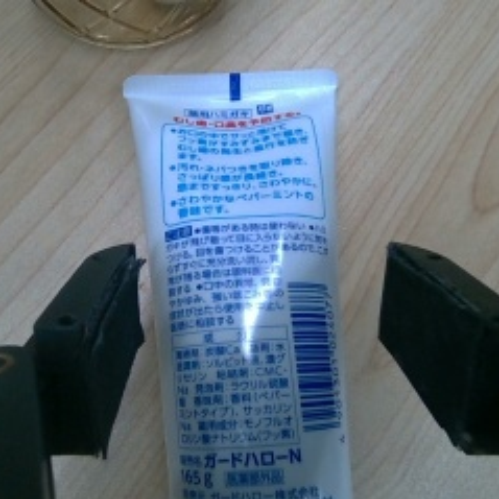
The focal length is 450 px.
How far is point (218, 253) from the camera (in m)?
0.106
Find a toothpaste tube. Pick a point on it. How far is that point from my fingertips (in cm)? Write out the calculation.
Where the fingertips would meet: at (252, 280), depth ≈ 11.4 cm
Toothpaste tube: at (232, 130), depth ≈ 12.7 cm
Forward = object depth − fingertip depth = 12.7 − 11.4 = 1.3 cm
Right of the fingertips ≈ -0.4 cm
Down from the fingertips ≈ -4.1 cm
Straight-line distance = √(forward² + right² + down²) = √(1.3² + (-0.4)² + (-4.1)²) = 4.3 cm
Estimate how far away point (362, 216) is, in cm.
13.4
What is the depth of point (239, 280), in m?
0.103
